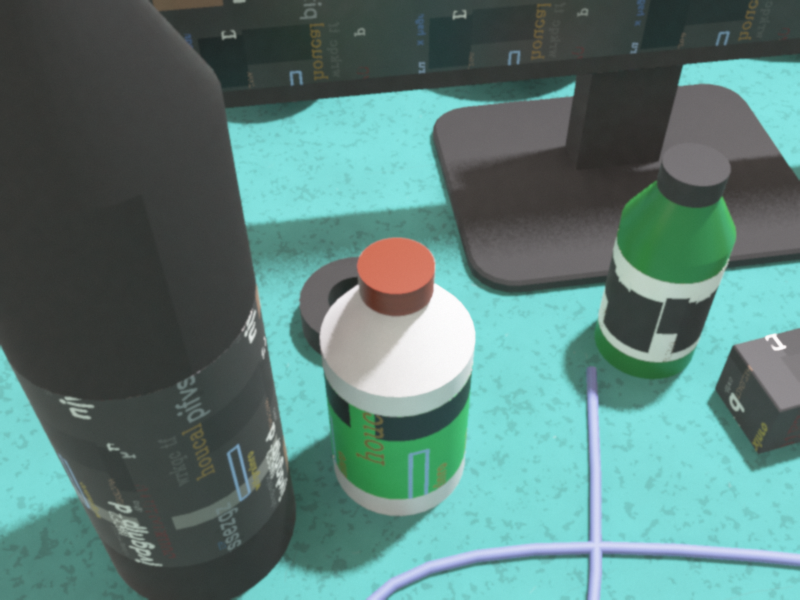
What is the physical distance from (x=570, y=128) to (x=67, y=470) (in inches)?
14.92

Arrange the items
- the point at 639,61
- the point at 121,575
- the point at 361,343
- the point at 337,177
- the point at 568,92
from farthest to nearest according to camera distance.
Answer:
the point at 568,92, the point at 337,177, the point at 639,61, the point at 121,575, the point at 361,343

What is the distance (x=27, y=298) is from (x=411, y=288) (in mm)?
141

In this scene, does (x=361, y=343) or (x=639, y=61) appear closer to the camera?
(x=361, y=343)

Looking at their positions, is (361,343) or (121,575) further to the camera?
(121,575)

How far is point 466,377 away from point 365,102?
0.32 meters

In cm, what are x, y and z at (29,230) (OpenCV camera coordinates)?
(-9.5, -1.8, 23.6)

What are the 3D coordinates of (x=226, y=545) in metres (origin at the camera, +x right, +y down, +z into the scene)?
(-0.071, 0.100, 0.375)

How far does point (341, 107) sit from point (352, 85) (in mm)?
148

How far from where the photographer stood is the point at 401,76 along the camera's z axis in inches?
19.86

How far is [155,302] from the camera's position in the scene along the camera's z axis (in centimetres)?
26.7

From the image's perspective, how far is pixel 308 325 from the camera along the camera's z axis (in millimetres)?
491

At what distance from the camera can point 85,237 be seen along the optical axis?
0.24 m

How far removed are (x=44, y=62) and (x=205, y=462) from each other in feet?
0.52

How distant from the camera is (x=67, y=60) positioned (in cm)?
22.3

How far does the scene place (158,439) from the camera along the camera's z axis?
1.018 feet

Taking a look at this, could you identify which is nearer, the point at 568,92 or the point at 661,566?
the point at 661,566

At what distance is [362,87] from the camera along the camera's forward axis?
50.6 cm

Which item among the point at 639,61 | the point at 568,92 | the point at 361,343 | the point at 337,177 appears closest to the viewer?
the point at 361,343

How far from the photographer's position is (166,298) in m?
0.27

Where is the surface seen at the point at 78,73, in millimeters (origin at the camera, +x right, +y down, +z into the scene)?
(-78, -55, 225)

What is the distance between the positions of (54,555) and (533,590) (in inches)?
8.60

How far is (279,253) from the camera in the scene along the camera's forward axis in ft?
1.81
